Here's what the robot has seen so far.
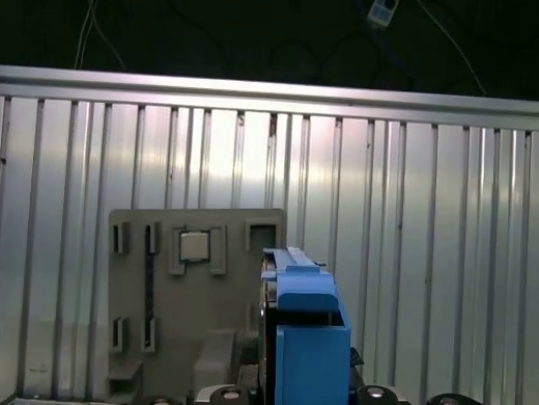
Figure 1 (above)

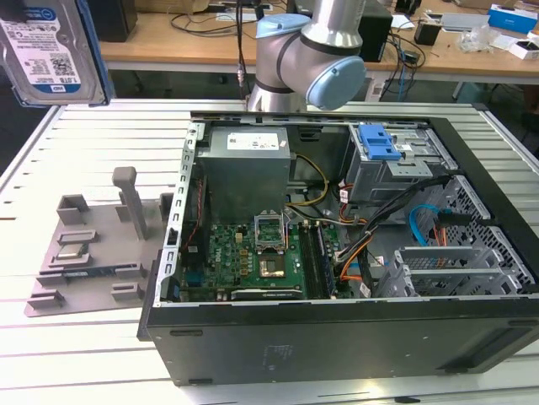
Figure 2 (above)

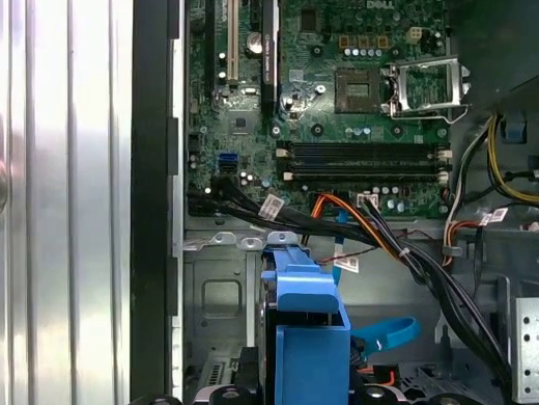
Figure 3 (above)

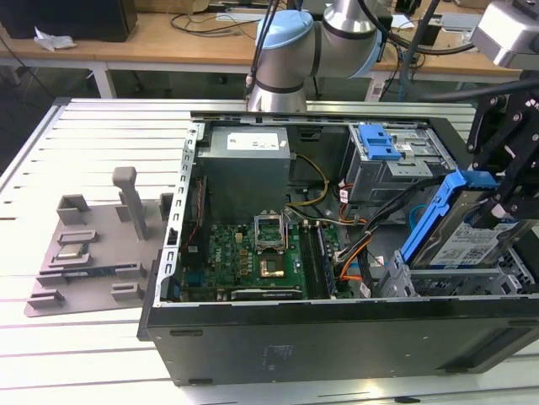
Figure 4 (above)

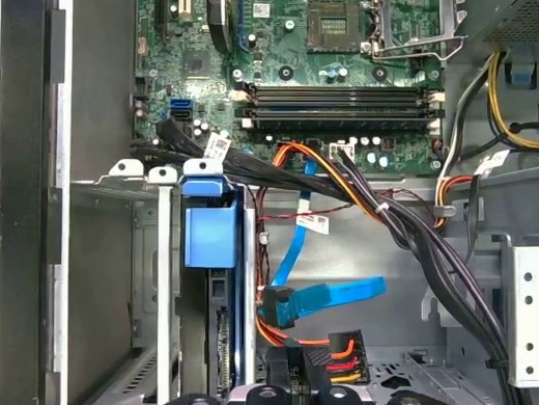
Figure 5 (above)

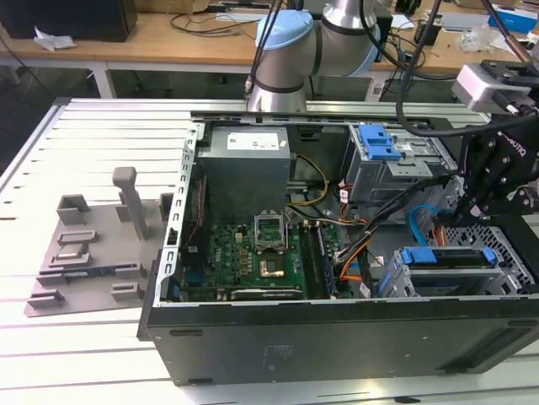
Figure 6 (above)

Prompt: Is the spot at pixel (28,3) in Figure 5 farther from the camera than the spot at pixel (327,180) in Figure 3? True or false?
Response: False.

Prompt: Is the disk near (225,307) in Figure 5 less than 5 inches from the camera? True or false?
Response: False.

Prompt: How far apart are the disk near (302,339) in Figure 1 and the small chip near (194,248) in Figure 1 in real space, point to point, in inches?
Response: Approx. 14.7 inches.

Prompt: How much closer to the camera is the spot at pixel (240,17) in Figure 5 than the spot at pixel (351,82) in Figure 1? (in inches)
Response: 41.1 inches.

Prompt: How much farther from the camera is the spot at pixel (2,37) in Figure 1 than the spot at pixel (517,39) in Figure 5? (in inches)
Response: 40.8 inches.

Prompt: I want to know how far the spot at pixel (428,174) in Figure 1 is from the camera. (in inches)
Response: Approx. 19.9 inches.

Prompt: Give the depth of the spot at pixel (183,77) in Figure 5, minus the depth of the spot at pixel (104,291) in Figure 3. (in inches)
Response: -2.4 inches.

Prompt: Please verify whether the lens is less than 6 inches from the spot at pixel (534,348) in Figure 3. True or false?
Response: False.

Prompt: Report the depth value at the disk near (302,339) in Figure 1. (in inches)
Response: Approx. 4.4 inches.

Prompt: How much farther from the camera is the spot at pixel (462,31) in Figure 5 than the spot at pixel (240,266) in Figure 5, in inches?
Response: Approx. 4.5 inches.

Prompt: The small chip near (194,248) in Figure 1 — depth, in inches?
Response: Approx. 18.6 inches.

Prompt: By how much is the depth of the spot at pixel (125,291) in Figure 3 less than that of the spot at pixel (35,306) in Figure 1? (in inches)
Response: 3.7 inches.

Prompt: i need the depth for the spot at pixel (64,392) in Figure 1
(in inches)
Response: Approx. 18.8 inches.

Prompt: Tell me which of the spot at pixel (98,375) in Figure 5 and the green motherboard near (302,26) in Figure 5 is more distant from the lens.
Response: The green motherboard near (302,26) in Figure 5.

